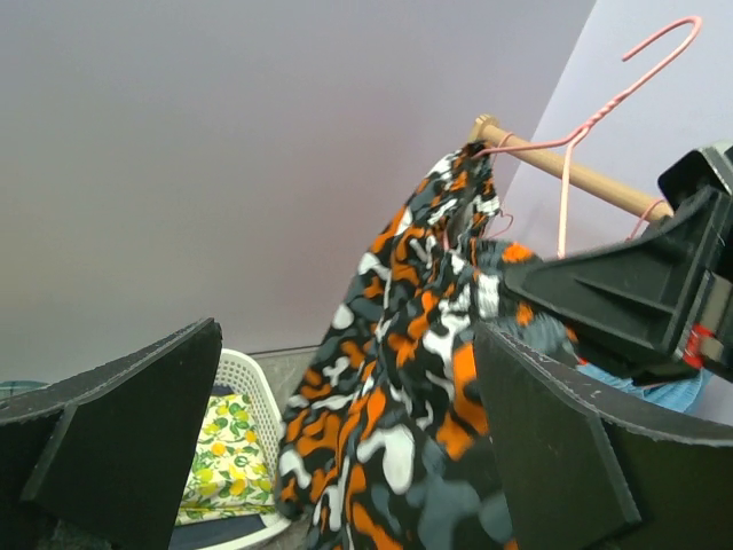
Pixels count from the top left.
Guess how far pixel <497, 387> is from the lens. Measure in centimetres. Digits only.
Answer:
12.3
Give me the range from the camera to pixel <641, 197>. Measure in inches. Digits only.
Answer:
21.6
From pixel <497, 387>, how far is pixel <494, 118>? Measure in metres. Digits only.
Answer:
0.685
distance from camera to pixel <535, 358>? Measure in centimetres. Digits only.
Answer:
10.8
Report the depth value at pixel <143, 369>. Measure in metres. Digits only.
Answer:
0.098
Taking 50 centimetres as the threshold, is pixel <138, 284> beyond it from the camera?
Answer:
Yep
